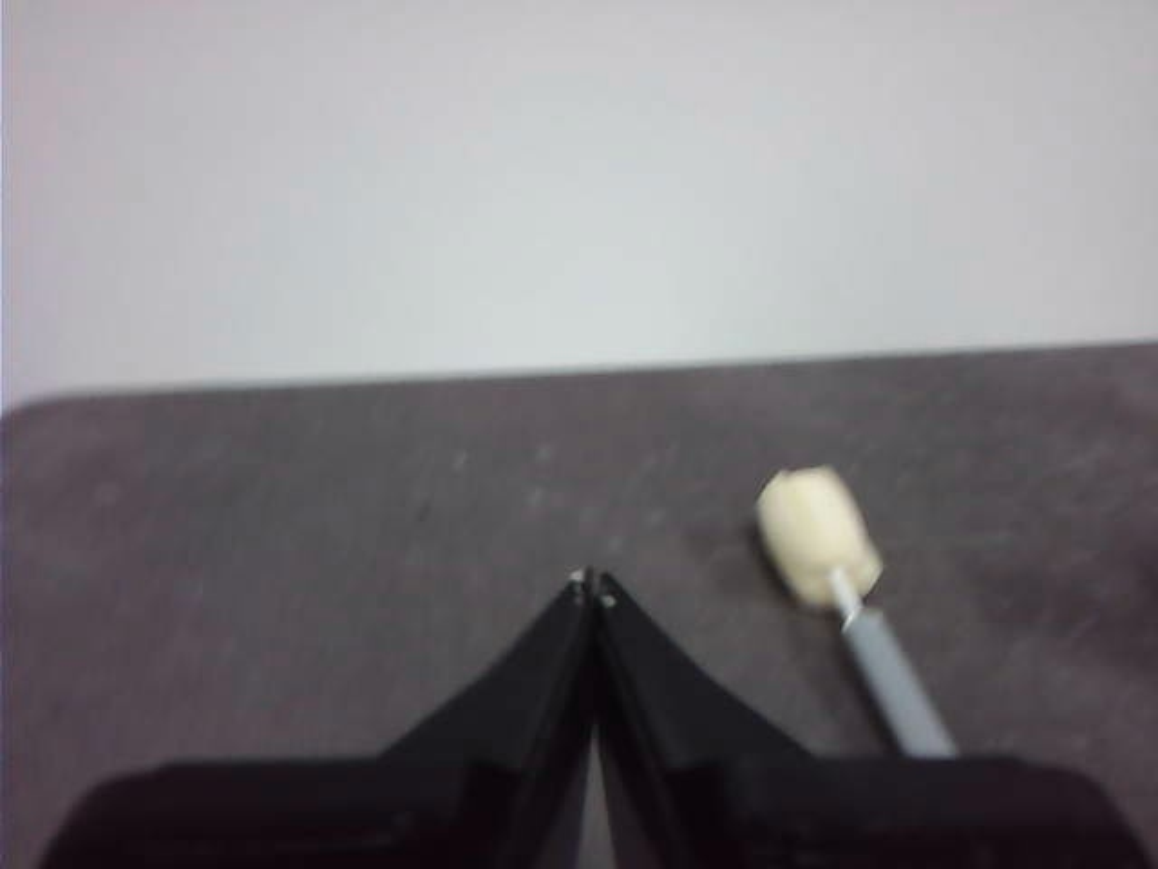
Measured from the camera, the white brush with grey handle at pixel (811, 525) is 451 mm away.
